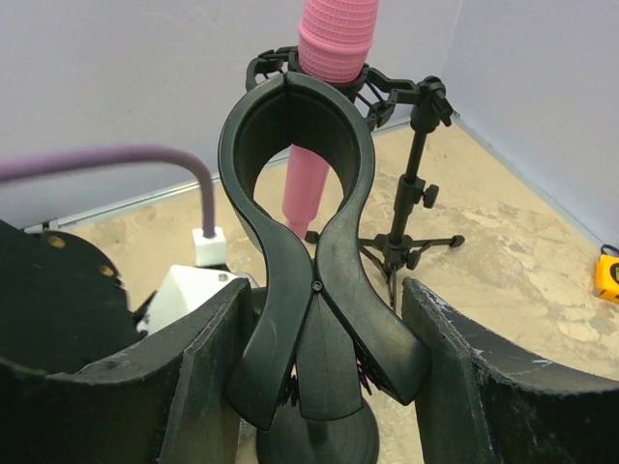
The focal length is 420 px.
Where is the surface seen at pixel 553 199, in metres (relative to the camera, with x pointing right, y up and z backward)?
(0.351, 0.047, -0.582)

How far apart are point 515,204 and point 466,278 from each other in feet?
0.528

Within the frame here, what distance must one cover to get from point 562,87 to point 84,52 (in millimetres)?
585

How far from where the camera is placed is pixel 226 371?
0.354 ft

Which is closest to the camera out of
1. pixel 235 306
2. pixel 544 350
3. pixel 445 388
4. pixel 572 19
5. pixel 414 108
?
pixel 445 388

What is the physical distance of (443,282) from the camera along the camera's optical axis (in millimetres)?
488

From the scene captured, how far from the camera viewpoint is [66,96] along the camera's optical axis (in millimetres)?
506

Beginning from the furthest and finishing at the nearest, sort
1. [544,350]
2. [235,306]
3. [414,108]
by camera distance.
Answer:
[544,350]
[414,108]
[235,306]

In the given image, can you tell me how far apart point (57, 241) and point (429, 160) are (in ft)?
1.832

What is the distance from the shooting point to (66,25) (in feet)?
1.504

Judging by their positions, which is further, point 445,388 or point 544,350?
point 544,350

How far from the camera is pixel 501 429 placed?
0.065 metres

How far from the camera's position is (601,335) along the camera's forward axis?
1.442 feet

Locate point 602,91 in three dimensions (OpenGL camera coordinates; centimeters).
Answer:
(35.3, 17.0, -48.4)

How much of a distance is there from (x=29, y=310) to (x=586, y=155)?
0.611 meters

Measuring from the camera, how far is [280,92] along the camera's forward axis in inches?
5.21

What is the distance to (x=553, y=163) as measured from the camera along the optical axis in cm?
57.9

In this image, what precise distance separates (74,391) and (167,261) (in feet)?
1.602

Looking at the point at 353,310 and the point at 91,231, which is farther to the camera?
the point at 91,231

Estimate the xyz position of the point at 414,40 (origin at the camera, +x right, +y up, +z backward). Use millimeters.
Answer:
(165, 301, -652)

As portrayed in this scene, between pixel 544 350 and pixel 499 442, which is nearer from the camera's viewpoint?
pixel 499 442

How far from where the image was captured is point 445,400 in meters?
0.091

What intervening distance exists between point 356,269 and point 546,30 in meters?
0.576
